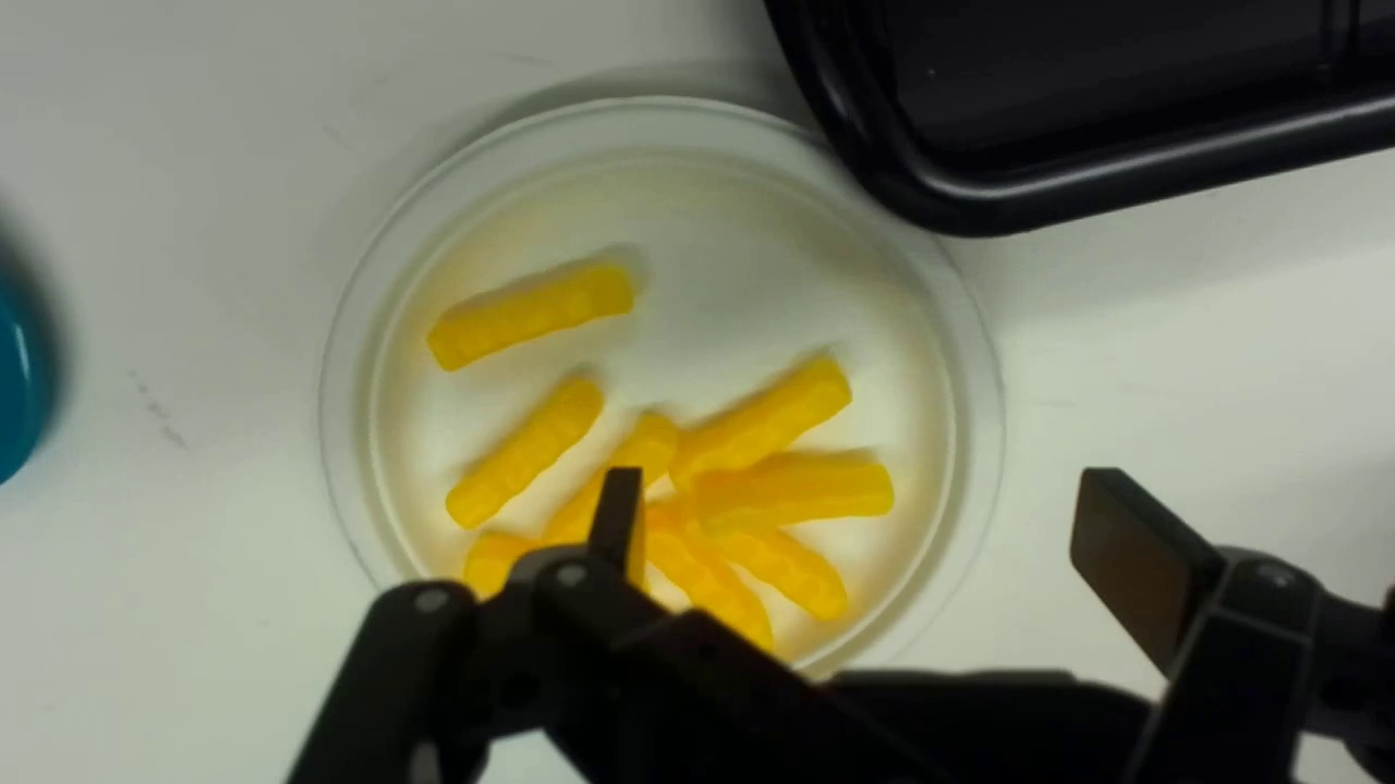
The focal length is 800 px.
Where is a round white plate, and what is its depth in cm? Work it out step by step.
Position in the image: (787, 273)
Edge pixels: (342, 303), (1002, 434)
Apparent size = √((1002 − 342)² + (434 − 303)²) = 673 px
Real size ≈ 17.3 cm
Depth = focal length × real size / apparent size = 800 × 17.3 / 673 = 20.6 cm
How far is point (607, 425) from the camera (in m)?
0.217
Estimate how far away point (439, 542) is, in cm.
22.8
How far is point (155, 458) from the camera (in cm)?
22.5
